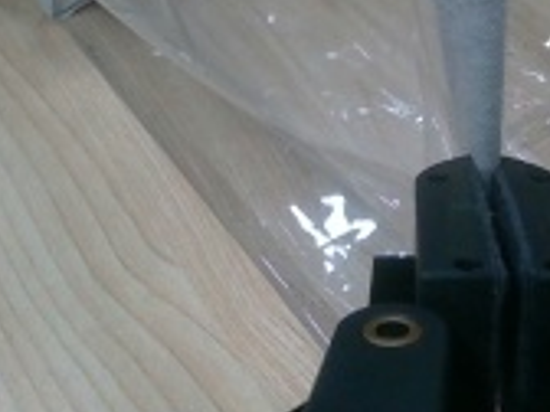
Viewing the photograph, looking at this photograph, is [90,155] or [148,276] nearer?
[148,276]

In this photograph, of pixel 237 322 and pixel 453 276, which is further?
pixel 237 322

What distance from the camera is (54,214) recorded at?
25.5 cm

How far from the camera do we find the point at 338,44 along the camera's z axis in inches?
11.64

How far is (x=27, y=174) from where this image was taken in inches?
10.55

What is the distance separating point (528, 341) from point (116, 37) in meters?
0.264

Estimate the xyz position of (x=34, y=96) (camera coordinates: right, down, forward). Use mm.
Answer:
(-90, -42, 293)

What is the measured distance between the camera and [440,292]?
0.077m

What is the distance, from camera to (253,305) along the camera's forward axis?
223 millimetres

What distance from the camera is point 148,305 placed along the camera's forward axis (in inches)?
8.98

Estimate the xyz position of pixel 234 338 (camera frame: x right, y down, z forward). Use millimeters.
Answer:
(-11, 39, 217)

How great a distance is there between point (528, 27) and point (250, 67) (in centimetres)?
11.6

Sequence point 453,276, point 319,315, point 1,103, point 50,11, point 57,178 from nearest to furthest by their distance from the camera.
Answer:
point 453,276, point 319,315, point 57,178, point 1,103, point 50,11

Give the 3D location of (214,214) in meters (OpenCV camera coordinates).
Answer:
(-0.019, 0.003, 0.246)

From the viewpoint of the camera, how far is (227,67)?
0.953ft

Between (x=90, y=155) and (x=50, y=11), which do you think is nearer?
(x=90, y=155)

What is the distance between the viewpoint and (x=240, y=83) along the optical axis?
28.2cm

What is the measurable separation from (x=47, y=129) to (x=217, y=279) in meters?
0.097

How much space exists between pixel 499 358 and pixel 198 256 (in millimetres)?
166

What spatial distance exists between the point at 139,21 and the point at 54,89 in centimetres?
4.4

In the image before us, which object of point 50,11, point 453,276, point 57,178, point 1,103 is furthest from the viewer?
point 50,11

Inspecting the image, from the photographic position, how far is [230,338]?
21.7cm

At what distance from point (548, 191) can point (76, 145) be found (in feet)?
0.687
